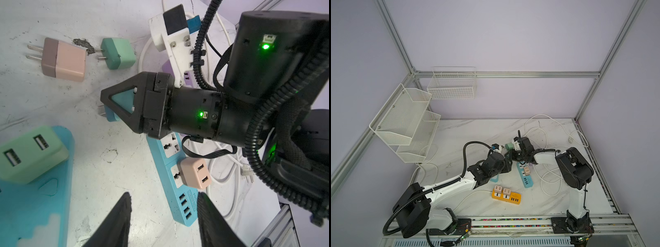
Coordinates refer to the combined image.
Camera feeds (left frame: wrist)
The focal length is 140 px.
The straight-line distance between the gripper tips and the teal strip at pixel 26,203 is 133 mm.
The range from the camera to the pink plug at pixel 195,173 is 205 mm.
In this image, the green plug at pixel 26,154 sits on the gripper's left.
In this image, the pink plug at pixel 195,173 sits on the gripper's right.
